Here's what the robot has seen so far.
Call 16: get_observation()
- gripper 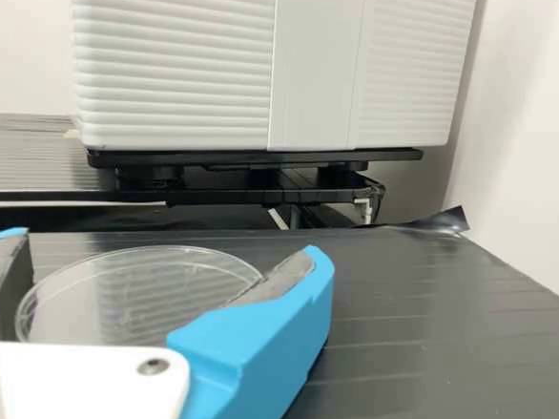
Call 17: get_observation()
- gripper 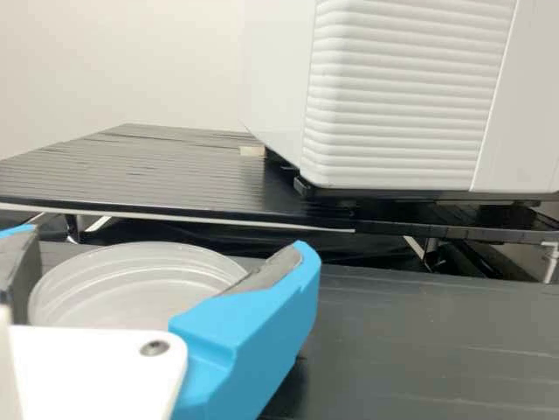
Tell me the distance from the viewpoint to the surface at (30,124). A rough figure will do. 1097 mm
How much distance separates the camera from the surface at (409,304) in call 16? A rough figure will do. 189 mm
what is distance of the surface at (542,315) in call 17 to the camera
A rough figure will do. 214 mm
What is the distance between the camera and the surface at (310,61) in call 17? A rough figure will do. 298 mm
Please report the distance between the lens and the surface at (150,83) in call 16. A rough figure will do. 285 mm
